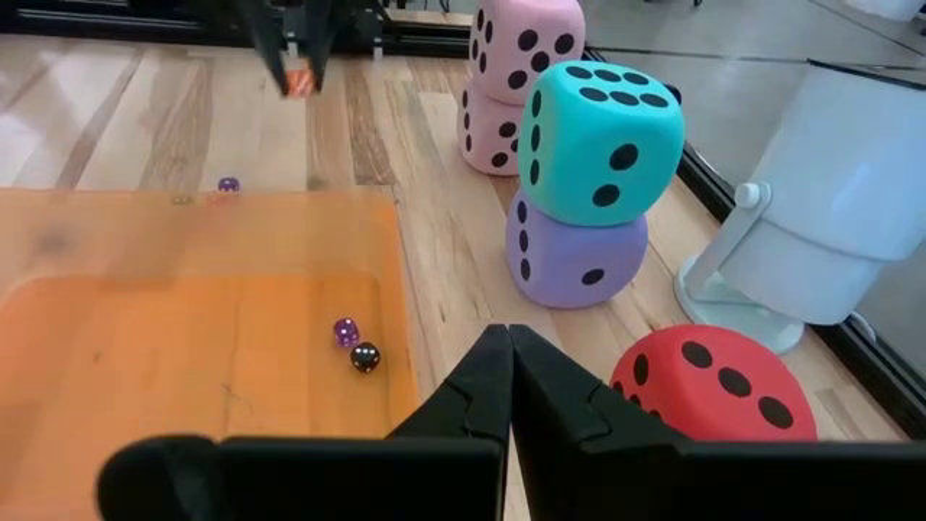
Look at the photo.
[INFO] TCP lateral offset to the teal die at <602, 123>: Right 65 millimeters
[INFO] gripper move toward the black die at <365, 353>: Left 73 millimeters, then down 102 millimeters, then forward 162 millimeters
[INFO] gripper-frame up/down to the teal die at <602, 123>: Up 37 millimeters
[INFO] sideways offset of the purple cube at <573, 262> from fingertips: Right 65 millimeters
[INFO] the tiny purple die at <345, 326> L/R of the gripper: Left
[INFO] claw alignment to the red die at <696, 374>: Right 109 millimeters, then down 82 millimeters
[INFO] the purple cube at <573, 262> forward distance from tips along the tool axis: 209 millimeters
[INFO] remaining fingertip advance to the tiny purple die at <345, 326>: 181 millimeters
